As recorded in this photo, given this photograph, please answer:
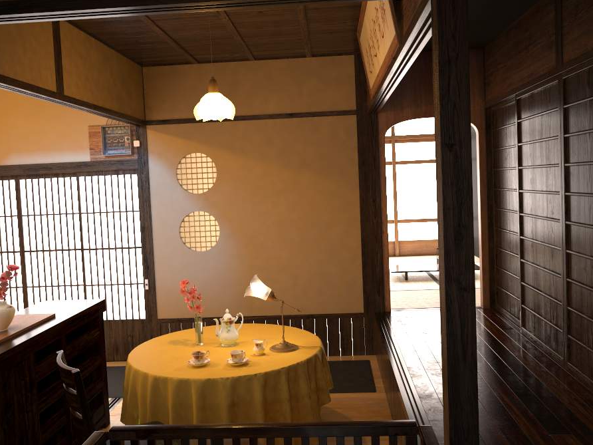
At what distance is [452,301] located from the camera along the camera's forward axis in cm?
207

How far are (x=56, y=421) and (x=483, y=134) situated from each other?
450cm

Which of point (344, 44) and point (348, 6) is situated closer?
point (348, 6)

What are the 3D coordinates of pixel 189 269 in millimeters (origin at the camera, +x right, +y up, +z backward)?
(-1103, -481, -6093)

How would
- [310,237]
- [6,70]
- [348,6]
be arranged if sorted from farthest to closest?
[310,237] > [348,6] > [6,70]

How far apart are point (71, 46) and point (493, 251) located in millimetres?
4258

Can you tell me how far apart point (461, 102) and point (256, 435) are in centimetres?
137

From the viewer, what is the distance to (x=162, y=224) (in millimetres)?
6079

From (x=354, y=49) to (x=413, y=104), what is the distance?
80 centimetres

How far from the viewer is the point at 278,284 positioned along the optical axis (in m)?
6.05

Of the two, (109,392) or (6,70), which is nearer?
(6,70)

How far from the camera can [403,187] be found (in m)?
14.3

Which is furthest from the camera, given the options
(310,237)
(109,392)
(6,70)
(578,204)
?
(310,237)

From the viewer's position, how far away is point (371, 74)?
4.61 m

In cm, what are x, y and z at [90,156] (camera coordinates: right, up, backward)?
(-212, 68, -606)

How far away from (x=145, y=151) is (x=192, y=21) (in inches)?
75.6

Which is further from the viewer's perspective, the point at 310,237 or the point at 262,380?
the point at 310,237

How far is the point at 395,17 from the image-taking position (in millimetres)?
2952

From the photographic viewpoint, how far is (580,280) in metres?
3.78

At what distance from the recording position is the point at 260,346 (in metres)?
3.81

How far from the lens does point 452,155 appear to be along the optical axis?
6.67ft

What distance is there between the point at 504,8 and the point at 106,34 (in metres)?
3.09

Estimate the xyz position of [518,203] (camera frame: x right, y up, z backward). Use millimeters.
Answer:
(1848, 155, -4899)
